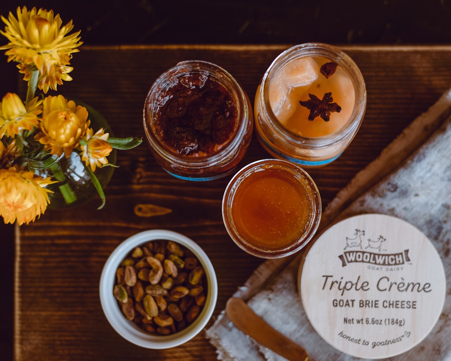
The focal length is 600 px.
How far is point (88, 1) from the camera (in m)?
0.535
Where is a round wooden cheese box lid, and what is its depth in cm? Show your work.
Location: (372, 285)
Opposite edges: (300, 269), (444, 303)
Span in pixels = √((444 − 300)² + (303 − 269)²) = 148 px
Real span ≈ 11.0 cm
Depth = focal length × real span ÷ span in pixels = 600 × 11.0 ÷ 148 = 44.6 cm
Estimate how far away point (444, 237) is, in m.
0.465
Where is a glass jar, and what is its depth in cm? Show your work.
Location: (302, 120)
Opposite edges: (289, 159), (332, 46)
Span in pixels = √((332 − 289)² + (159 − 46)²) = 121 px
Real span ≈ 8.4 cm
Depth = focal length × real span ÷ span in pixels = 600 × 8.4 ÷ 121 = 41.7 cm
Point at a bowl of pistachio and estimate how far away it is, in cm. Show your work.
Location: (158, 289)
Opposite edges: (154, 348), (161, 229)
Span in pixels = √((161 − 154)² + (348 − 229)²) = 119 px
Real span ≈ 9.1 cm
Depth = focal length × real span ÷ span in pixels = 600 × 9.1 ÷ 119 = 45.9 cm
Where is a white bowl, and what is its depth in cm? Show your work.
Location: (131, 326)
Opposite edges: (144, 231), (163, 348)
Span in pixels = √((163 − 144)² + (348 − 231)²) = 119 px
Real span ≈ 8.8 cm
Depth = focal length × real span ÷ span in pixels = 600 × 8.8 ÷ 119 = 44.4 cm
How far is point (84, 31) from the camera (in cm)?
52.8
